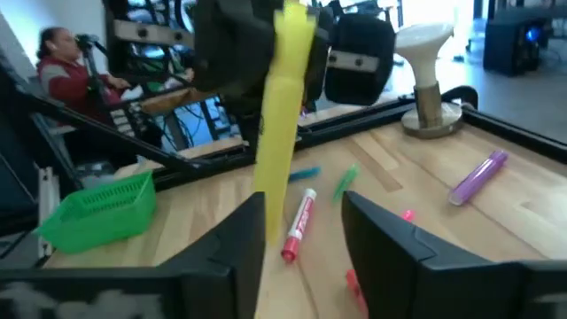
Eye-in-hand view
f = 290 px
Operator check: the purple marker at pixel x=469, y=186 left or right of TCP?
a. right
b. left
a.
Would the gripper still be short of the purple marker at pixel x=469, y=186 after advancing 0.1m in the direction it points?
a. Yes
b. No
a.
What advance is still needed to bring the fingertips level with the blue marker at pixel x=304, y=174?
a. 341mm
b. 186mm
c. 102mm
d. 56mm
a.
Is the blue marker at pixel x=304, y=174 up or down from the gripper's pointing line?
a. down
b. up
a.
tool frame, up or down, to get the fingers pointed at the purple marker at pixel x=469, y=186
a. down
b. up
a.
